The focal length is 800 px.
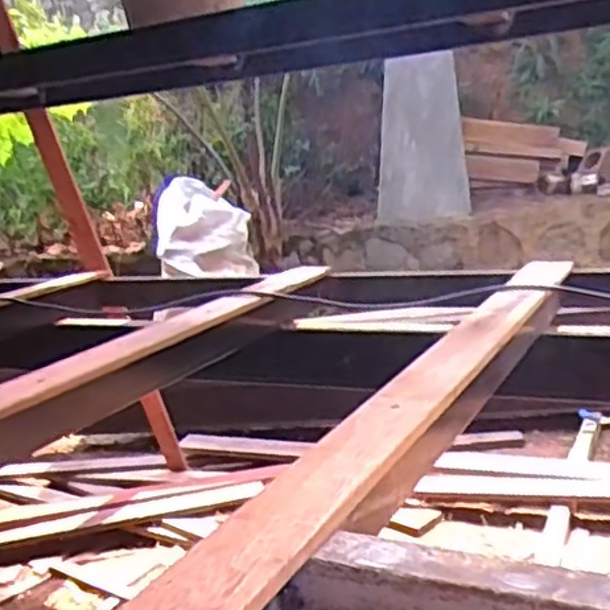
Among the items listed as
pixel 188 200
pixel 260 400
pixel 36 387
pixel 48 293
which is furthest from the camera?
pixel 188 200

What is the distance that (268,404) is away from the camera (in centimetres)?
214.6

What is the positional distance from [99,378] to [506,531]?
3.592 feet

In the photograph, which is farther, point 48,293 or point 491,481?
point 491,481

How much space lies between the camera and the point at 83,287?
1.505 m

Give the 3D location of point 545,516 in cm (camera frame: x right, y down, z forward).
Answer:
(51.6, 45.4, 169.4)

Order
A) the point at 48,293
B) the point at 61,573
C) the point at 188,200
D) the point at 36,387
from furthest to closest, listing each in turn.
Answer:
the point at 188,200, the point at 61,573, the point at 48,293, the point at 36,387

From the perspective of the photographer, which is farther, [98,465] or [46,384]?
[98,465]

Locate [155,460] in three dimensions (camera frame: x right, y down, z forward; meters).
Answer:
(-0.408, 0.423, 2.144)

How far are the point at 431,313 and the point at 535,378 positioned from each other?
0.713 m

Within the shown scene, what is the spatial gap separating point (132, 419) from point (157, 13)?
50.34 inches

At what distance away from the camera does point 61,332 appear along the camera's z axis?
4.945 feet

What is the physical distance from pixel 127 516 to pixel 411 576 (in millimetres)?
1654

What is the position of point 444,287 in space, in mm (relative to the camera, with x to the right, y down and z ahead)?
(244, -29, 1424)

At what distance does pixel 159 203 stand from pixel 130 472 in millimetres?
865

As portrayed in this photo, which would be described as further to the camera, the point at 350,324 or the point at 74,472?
the point at 74,472

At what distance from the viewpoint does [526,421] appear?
6.739 ft

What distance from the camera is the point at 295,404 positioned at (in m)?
2.197

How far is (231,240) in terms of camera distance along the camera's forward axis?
2.530 meters

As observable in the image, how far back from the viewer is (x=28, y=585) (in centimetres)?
173.3

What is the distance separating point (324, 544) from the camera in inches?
17.56

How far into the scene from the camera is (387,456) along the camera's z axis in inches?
21.67

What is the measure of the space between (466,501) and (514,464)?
0.556 feet
